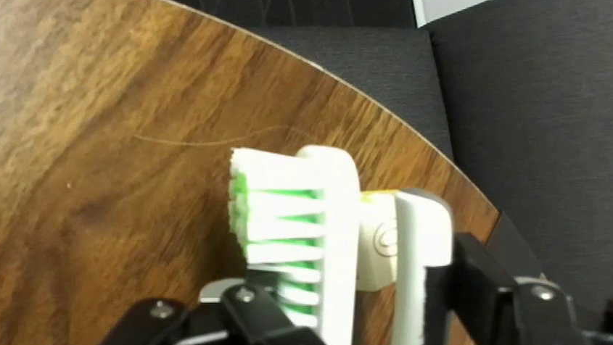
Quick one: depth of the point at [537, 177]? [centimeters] 125.2 centimetres.
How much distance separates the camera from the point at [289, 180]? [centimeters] 15.9 centimetres.
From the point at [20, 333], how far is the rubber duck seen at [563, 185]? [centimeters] This photo doesn't show any rubber duck.
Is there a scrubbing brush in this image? Yes.
